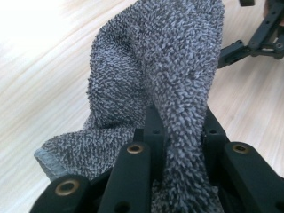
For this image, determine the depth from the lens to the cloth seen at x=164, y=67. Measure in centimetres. Approx. 8.1 cm
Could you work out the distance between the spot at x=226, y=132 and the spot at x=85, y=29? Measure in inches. Approx. 8.5 in
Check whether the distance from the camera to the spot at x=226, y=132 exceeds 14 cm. Yes
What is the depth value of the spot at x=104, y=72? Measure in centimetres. Approx. 10.8 cm
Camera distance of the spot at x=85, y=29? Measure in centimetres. Approx. 25.3 cm
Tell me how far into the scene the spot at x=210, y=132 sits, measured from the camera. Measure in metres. Approx. 0.071 m
